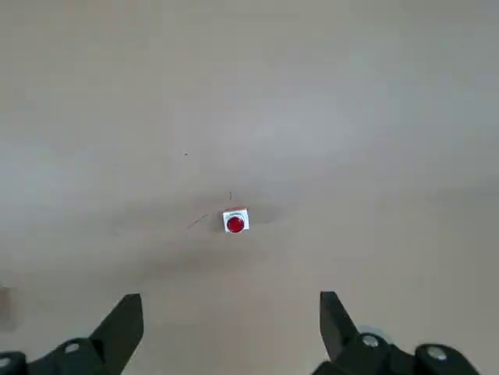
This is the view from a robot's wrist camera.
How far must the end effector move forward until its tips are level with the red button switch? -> 27.4cm
